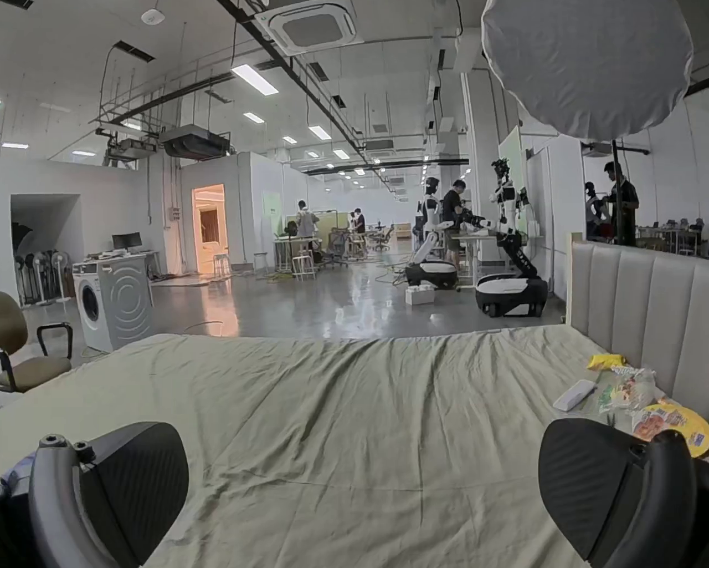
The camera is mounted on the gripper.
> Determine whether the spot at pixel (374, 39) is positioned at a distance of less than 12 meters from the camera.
yes
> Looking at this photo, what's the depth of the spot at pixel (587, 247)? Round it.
0.9 meters
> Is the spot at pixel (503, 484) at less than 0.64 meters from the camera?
yes
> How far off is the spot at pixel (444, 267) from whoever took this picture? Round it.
4.1 meters
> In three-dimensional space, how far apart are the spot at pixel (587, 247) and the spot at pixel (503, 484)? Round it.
0.9 meters
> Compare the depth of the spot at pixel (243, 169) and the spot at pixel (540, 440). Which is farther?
the spot at pixel (243, 169)
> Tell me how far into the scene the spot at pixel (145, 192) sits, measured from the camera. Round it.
6.7 meters
